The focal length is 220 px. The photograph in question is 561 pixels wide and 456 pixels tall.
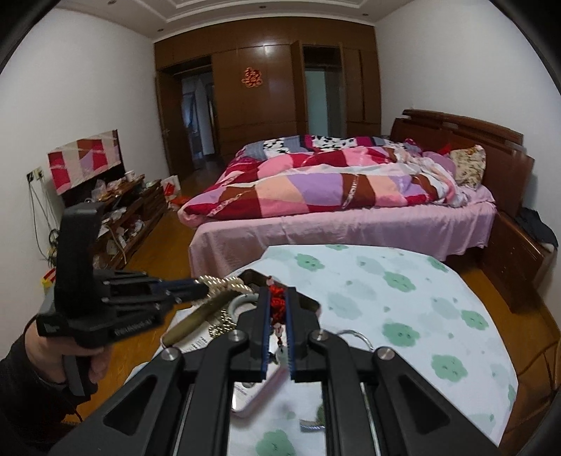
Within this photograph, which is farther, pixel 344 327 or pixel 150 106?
pixel 150 106

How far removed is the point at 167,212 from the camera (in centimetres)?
229.3

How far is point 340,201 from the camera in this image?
0.938 m

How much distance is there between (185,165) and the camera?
3.543m

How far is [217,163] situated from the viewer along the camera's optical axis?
164.35 inches

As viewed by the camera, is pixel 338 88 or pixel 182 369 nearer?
pixel 182 369

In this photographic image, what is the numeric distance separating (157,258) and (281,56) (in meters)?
3.131

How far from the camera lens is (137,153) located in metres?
2.127

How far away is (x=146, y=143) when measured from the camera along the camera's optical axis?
7.557 ft

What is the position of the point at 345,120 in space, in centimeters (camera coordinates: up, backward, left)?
(182.6, -279.5, -109.5)

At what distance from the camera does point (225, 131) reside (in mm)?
2942

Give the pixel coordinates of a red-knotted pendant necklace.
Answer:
(278, 301)

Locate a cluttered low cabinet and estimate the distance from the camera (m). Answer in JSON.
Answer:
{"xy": [123, 214], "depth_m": 1.462}

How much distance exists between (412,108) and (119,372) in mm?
3758

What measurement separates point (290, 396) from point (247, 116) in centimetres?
334.1

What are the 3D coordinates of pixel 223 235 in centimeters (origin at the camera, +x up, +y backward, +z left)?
(1.7, -91.6, 21.9)

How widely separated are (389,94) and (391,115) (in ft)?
1.116

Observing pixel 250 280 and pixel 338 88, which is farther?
pixel 338 88

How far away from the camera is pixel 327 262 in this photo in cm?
43.4
